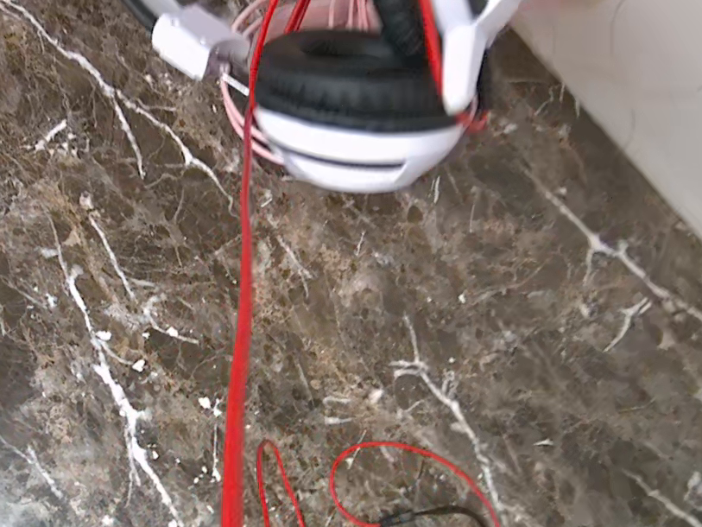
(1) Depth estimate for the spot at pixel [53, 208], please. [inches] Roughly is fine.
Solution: Estimated at 19 in.
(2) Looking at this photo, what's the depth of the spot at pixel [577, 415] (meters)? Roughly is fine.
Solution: Roughly 0.56 m.
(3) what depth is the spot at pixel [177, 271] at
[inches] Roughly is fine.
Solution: 20 in.
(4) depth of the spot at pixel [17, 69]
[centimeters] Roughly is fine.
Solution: I'd estimate 52 cm.
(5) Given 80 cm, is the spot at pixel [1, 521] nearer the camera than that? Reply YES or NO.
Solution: YES.
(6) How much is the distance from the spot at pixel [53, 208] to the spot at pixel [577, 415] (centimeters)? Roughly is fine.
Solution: They're about 50 cm apart.
